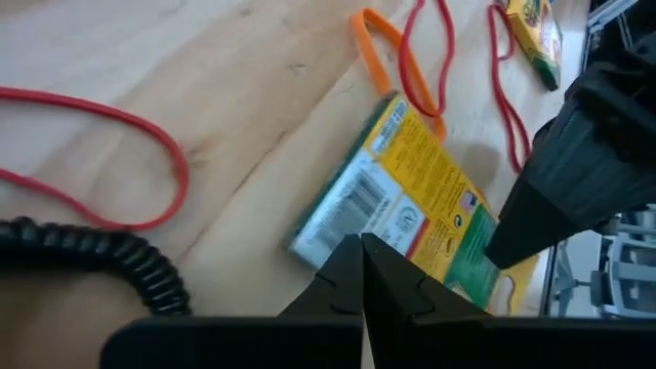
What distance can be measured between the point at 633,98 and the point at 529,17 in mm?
200

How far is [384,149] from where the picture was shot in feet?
0.40

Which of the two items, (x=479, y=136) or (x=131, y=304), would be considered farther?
(x=479, y=136)

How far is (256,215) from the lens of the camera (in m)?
0.11

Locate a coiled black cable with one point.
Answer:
[93,255]

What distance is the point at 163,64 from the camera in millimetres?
94

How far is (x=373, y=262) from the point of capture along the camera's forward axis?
83 mm

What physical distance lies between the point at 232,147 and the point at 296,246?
0.123ft

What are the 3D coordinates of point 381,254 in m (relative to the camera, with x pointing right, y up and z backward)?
(0.013, -0.017, -0.087)

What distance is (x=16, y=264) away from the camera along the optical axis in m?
0.07

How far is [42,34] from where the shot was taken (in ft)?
0.25

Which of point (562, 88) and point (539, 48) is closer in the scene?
point (539, 48)

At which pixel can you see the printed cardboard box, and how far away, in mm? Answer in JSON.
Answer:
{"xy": [411, 200], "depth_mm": 129}

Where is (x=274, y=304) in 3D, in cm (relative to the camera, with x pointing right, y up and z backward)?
(-1.9, -3.9, -10.9)

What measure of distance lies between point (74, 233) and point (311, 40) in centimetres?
10.2

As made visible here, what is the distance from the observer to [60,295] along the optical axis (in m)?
0.07

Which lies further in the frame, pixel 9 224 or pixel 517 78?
pixel 517 78

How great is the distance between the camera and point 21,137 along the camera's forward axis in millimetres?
73

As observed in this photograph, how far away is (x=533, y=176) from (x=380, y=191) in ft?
0.24
